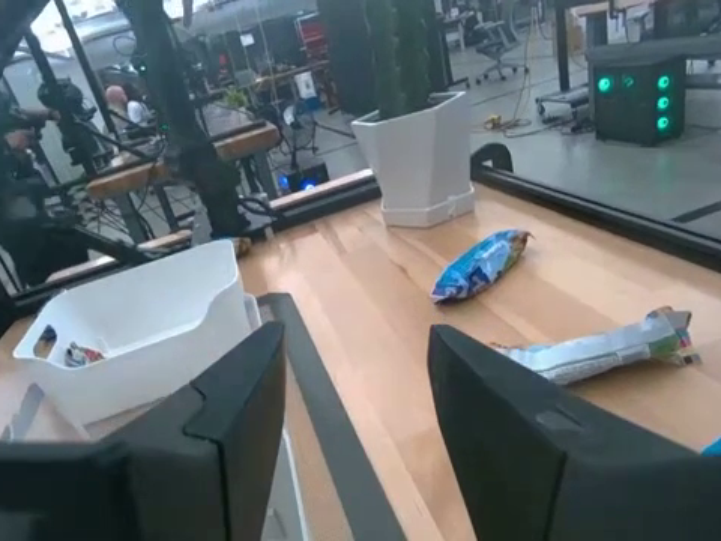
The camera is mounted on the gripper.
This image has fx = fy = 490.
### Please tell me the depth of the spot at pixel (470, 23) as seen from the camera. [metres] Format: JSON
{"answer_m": 5.14}

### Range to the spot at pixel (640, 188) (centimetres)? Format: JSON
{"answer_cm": 290}

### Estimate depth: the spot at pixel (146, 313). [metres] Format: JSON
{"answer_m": 0.50}

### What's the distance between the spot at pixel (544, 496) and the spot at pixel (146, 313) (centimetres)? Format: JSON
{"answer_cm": 51}

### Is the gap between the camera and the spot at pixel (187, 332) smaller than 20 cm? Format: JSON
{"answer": false}

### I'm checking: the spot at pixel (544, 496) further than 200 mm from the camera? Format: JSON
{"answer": false}

